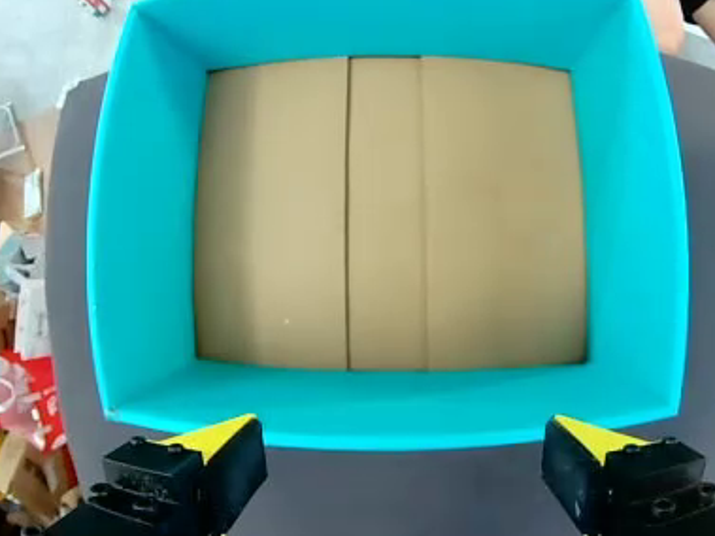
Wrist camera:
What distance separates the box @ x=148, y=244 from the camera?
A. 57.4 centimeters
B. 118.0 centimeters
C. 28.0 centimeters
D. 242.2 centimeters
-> C.
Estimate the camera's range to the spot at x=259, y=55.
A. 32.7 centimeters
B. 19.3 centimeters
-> A.
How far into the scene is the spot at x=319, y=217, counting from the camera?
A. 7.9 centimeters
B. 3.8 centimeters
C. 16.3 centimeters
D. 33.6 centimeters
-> D.
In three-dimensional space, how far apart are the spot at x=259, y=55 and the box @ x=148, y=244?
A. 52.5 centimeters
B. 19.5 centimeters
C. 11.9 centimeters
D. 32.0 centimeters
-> B.
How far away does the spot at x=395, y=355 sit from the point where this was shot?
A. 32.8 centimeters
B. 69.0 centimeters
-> A.
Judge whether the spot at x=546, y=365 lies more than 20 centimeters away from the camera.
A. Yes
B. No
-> A.
